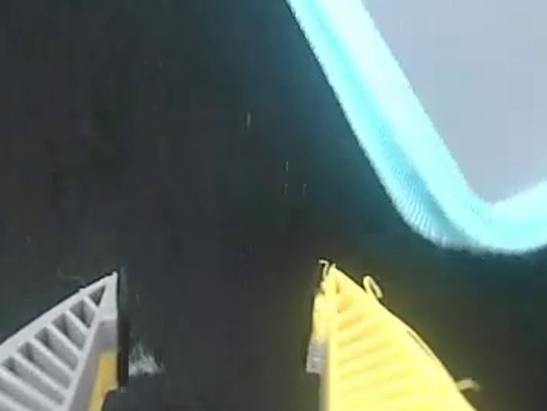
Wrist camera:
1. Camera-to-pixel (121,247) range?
about 8.0in
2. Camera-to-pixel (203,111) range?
about 8.3in
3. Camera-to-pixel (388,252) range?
about 8.4in
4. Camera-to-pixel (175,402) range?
about 7.8in
